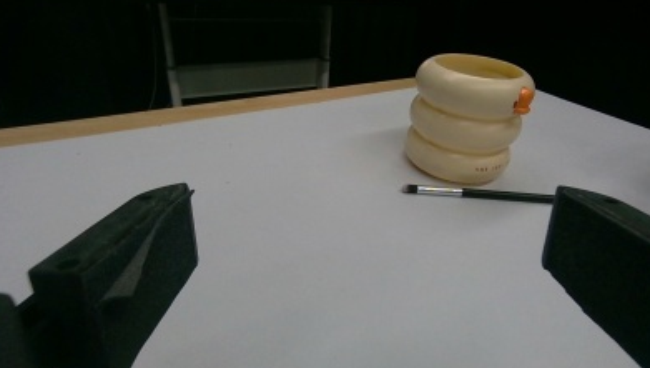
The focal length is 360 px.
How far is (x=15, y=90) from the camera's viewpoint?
148.6cm

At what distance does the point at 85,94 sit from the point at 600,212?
1809 millimetres

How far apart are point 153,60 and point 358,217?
159.1cm

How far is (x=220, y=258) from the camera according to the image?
0.242 m

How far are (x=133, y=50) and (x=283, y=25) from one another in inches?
26.31

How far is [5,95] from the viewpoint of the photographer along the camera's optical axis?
4.895ft

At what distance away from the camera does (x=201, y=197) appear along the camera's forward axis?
0.299 meters

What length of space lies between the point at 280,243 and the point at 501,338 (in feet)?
0.494

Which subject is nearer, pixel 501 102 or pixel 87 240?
pixel 87 240

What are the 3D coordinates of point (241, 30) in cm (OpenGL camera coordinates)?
(-38.2, 70.6, -166.2)

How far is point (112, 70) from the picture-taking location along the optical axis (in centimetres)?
150.6

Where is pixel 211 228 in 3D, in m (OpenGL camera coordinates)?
(-0.083, -0.033, -0.267)

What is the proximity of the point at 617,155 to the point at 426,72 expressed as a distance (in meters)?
0.282

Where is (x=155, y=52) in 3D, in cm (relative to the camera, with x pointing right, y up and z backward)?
(-71.5, 55.5, -153.0)

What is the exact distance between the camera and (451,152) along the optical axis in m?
0.320

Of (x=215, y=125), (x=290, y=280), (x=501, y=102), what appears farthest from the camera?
(x=215, y=125)

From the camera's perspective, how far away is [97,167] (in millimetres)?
326

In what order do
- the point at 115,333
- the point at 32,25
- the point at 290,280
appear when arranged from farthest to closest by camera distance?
the point at 32,25
the point at 290,280
the point at 115,333

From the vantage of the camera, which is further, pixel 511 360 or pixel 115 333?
pixel 511 360

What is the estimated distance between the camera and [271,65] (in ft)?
5.754

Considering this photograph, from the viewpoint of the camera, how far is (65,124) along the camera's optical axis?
1.421 feet

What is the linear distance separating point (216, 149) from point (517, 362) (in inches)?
12.05
